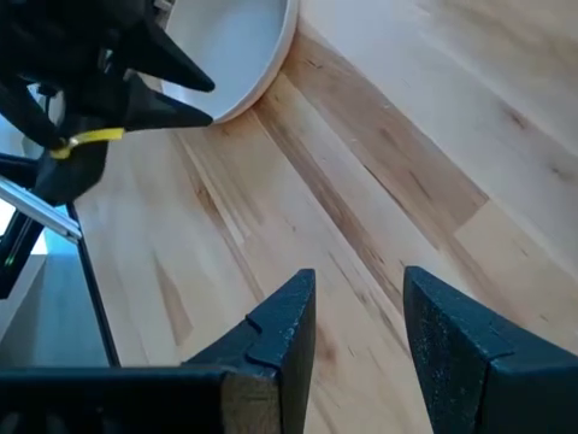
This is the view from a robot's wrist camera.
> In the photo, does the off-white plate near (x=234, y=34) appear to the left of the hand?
yes
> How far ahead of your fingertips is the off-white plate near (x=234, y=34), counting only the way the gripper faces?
About 0.328 m along the axis.
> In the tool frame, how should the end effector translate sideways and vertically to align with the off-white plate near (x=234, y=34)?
Go 0.099 m left and 0.090 m up.
